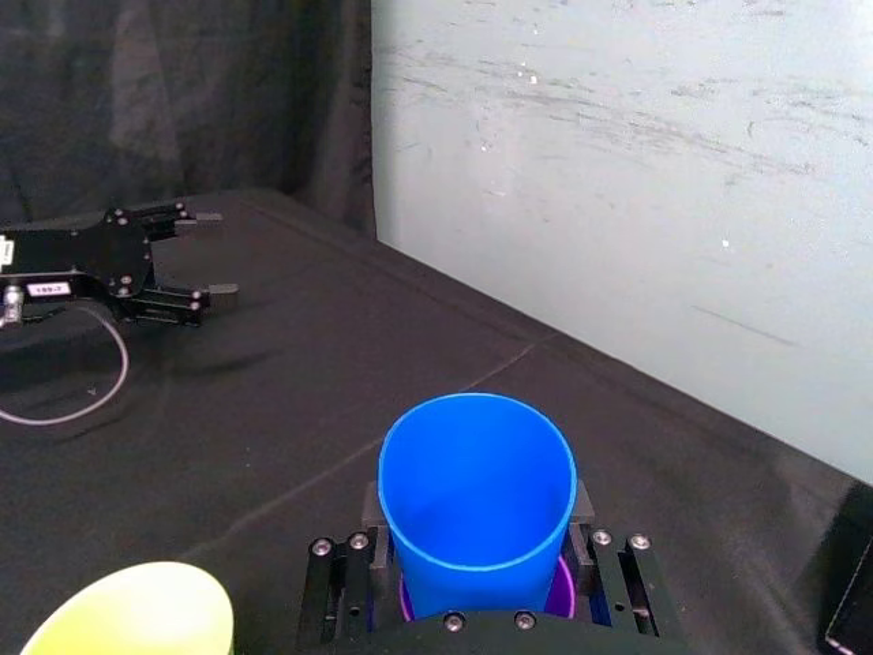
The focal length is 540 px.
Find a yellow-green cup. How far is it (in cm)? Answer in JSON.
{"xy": [156, 607], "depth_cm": 19.8}
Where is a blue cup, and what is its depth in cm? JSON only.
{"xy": [478, 471], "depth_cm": 18.9}
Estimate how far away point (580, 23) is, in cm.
67.4
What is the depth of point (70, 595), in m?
0.268
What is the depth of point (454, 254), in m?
0.983
